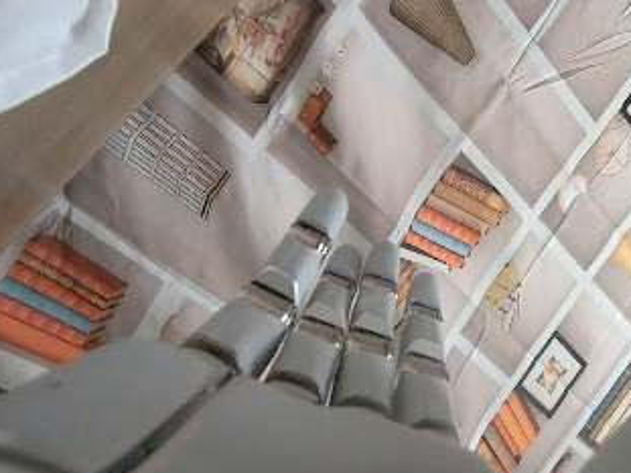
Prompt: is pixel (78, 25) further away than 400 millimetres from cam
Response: no

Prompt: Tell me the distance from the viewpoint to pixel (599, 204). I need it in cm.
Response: About 61.9 centimetres from the camera.

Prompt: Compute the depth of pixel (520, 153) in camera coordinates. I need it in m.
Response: Roughly 0.606 metres from the viewpoint.

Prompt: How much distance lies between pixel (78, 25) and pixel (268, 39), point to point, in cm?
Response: Just about 34.7 centimetres.

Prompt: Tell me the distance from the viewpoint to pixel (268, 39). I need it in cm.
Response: That's 57.3 centimetres.

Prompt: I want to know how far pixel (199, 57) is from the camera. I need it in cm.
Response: Around 57.2 centimetres.

